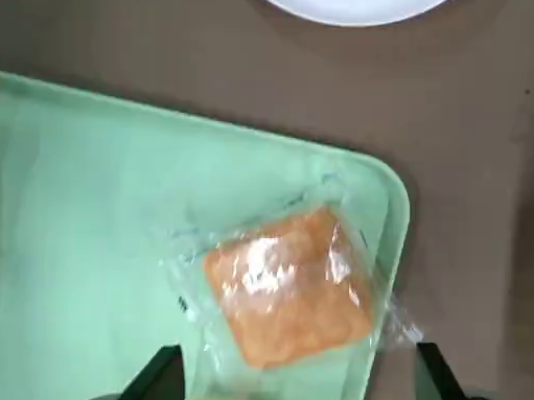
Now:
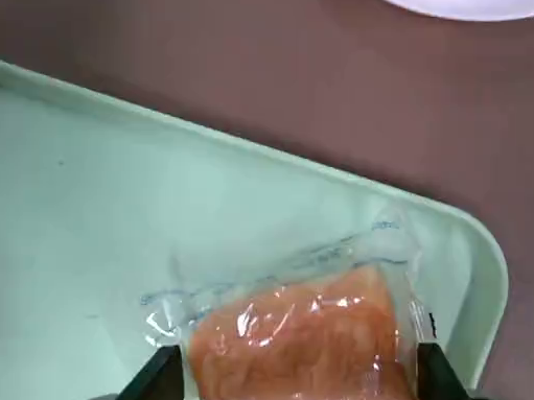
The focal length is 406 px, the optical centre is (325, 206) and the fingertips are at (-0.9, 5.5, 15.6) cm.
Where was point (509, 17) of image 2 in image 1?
[392, 20]
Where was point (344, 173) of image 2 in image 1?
[292, 139]
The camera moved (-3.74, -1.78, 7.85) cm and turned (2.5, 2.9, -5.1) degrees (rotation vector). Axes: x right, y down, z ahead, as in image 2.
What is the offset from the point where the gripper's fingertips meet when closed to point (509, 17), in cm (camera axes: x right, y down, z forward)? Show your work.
Match in image 1: (392, 20)
Lens distortion: small
With the camera's turn undone = (392, 20) rotated by (-2.5, -2.9, 5.1) degrees = (385, 48)
Disparity in x = 385 - 509 = -124 px
Pixels from centre = 385 - 325 = 60 px
Depth = (focal length × move right - pixels from centre × move ahead) / disparity = (406 × (-3.74) - 60 × 7.85) / (-124) = (-1518.44 - 471) / (-124) = -1989.44 / (-124) = 16.0 cm
Right of the camera ≈ 7.3 cm
Down from the camera ≈ -7.6 cm
Offset = (right, down, depth) - fingertips = (7.3, -7.6, 16.0) - (-0.9, 5.5, 15.6) = (8.2, -13.1, 0.4) cm
Between the fingers? no
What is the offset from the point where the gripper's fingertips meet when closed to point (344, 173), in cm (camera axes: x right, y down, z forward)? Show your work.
Match in image 1: (292, 139)
Lens distortion: small
With the camera's turn undone = (292, 139) rotated by (-2.5, -2.9, 5.1) degrees = (277, 153)
Disparity in x = 277 - 344 = -67 px
Pixels from centre = 277 - 325 = -48 px
Depth = (focal length × move right - pixels from centre × move ahead) / disparity = (406 × (-3.74) - (-48) × 7.85) / (-67) = (-1518.44 - (-376.8)) / (-67) = -1141.64 / (-67) = 17.0 cm
Right of the camera = (x - centre x) × depth / focal length = (344 - 325) × 17.0 / 406 = 0.8 cm
Down from the camera = (y - centre y) × depth / focal length = (173 - 206) × 17.0 / 406 = -1.4 cm
Offset = (right, down, depth) - fingertips = (0.8, -1.4, 17.0) - (-0.9, 5.5, 15.6) = (1.7, -6.9, 1.4) cm
Between the fingers? no
